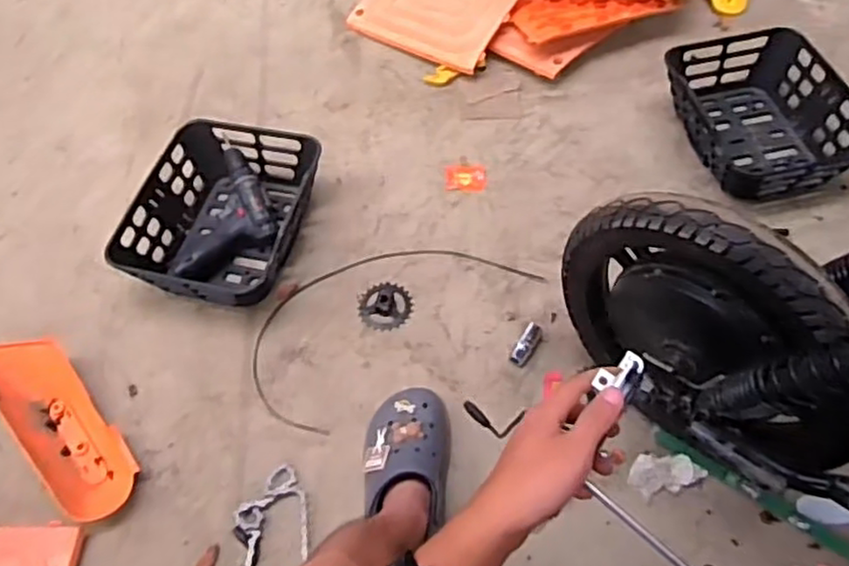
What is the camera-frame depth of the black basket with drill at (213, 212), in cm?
115.8
